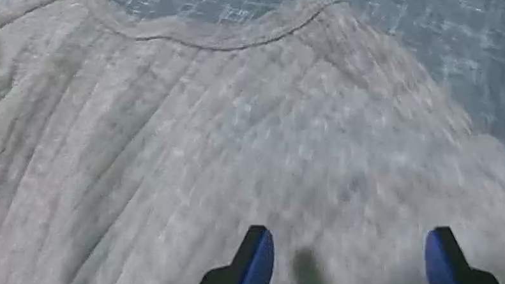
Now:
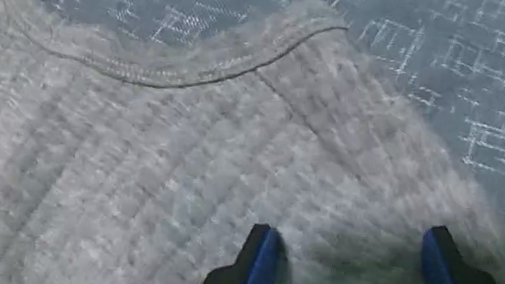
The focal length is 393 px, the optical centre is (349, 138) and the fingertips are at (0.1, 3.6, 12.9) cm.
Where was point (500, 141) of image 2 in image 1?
[467, 68]
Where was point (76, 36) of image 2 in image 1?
[159, 24]
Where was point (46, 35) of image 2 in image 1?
[131, 28]
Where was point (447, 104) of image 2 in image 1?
[426, 49]
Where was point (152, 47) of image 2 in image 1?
[219, 26]
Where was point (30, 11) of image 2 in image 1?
[113, 13]
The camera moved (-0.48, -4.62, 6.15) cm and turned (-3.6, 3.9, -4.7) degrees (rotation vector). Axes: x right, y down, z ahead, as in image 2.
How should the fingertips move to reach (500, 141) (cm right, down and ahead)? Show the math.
Same point in image 1: (467, 68)
Lens distortion: small
Corrected for the turn = (467, 68) rotated by (3.6, -3.9, 4.7) degrees = (446, 53)
Shift in y = 53 - 141 = -88 px
Pixels from centre = 53 - 138 = -85 px
Depth = (focal length * move down - pixels from centre * move ahead) / shift = (393 * (-4.62) - (-85) * 6.15) / (-88) = (-1815.66 - (-522.75)) / (-88) = -1292.91 / (-88) = 14.7 cm
Right of the camera ~ 6.0 cm
Down from the camera ~ 0.1 cm
Offset = (right, down, depth) - fingertips = (6.0, 0.1, 14.7) - (0.1, 3.6, 12.9) = (5.9, -3.5, 1.8) cm
If I closed now, would that point be between the fingertips? no
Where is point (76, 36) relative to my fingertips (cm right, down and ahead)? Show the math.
Same point in image 1: (159, 24)
Lens distortion: noticeable, but triangulation still works here
Corrected for the turn = (159, 24) rotated by (3.6, -3.9, 4.7) degrees = (132, -25)
Shift in y = -25 - 36 = -61 px
Pixels from centre = -25 - 138 = -163 px
Depth = (focal length * move down - pixels from centre * move ahead) / shift = (393 * (-4.62) - (-163) * 6.15) / (-61) = (-1815.66 - (-1002.45)) / (-61) = -813.21 / (-61) = 13.3 cm
Right of the camera ~ -11.5 cm
Down from the camera ~ -4.4 cm
Offset = (right, down, depth) - fingertips = (-11.5, -4.4, 13.3) - (0.1, 3.6, 12.9) = (-11.6, -8.0, 0.4) cm
If I closed now, would that point be between the fingertips? no
